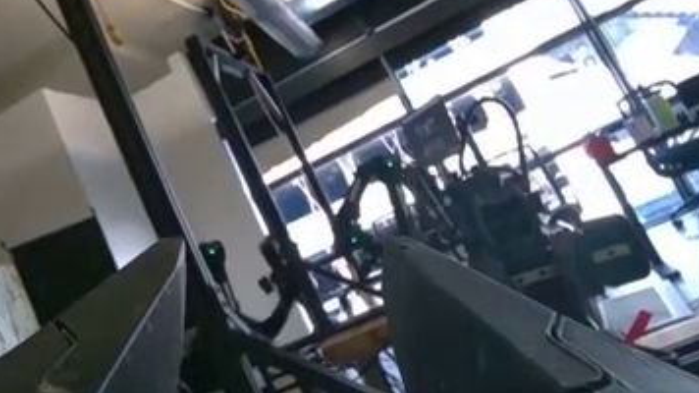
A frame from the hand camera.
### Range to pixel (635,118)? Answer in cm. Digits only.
408.6

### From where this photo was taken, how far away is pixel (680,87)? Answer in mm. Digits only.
4040

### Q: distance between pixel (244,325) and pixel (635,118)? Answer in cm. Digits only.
376.9

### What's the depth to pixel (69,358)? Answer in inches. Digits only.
2.5

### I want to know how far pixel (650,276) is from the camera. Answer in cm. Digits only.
62.1

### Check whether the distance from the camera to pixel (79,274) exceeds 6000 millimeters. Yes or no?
No

